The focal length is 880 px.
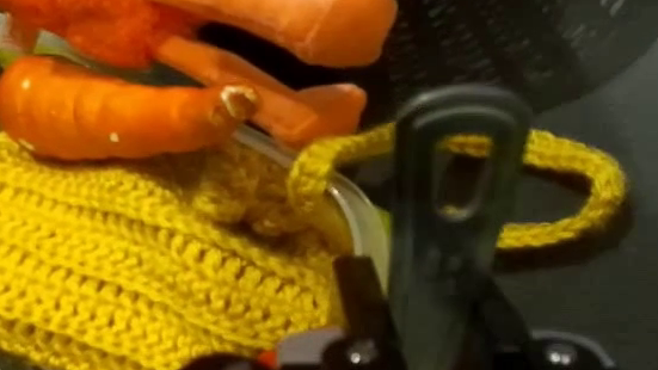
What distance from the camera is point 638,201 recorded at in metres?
0.30

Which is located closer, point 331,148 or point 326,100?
point 331,148

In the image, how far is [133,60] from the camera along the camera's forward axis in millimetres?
300

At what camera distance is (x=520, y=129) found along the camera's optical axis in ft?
0.44

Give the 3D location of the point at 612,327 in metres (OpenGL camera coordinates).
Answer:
(0.092, -0.047, -0.293)

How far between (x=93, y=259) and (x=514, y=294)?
0.491 ft

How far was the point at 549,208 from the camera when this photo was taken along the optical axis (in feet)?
1.01

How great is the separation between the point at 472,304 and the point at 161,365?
172mm

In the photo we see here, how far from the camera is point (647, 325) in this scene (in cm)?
28.8

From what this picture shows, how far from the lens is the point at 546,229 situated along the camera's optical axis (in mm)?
299

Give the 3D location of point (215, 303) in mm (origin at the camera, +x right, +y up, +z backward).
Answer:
(-37, -39, -284)

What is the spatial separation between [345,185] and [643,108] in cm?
10.5

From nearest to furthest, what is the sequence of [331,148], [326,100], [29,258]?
1. [331,148]
2. [326,100]
3. [29,258]

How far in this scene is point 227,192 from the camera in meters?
0.29

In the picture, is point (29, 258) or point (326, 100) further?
point (29, 258)

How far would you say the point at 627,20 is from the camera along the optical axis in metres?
0.31

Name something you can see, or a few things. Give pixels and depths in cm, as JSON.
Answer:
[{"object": "yellow crochet", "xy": [123, 258], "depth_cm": 30.7}, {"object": "slotted grey handle", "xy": [443, 258], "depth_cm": 14.8}]

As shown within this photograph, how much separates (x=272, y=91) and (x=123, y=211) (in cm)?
6.8
